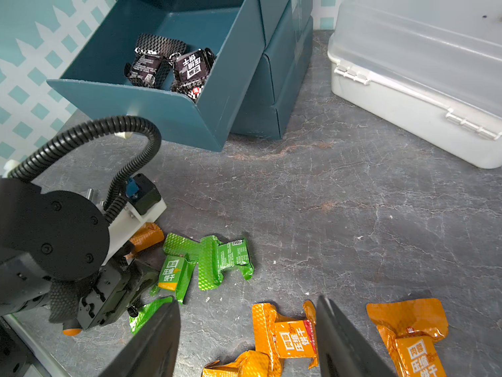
> How far above or below the gripper's pointing line does the orange cookie @ 289,338 sit in the in-hand camera (millimeters)? Digits only. Positive means down.
153
> Where along the depth axis is the orange cookie @ 289,338, counting from the camera (millimeters)? Digits only.
243
> How much do the fingers need to go left or right to get in line with the orange cookie @ 289,338 (millimeters)? Digits only. Use signs: + is right.
48
